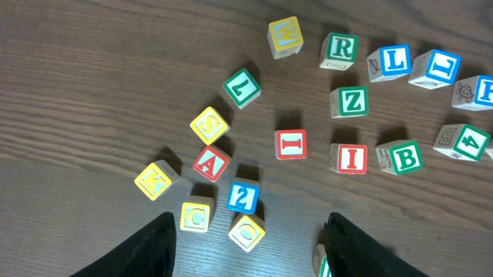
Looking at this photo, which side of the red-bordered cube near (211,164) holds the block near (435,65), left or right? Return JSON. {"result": "right"}
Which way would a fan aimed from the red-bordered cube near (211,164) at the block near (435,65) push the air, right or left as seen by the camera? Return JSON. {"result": "right"}
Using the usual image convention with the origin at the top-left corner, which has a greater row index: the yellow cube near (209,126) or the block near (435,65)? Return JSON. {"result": "the yellow cube"}
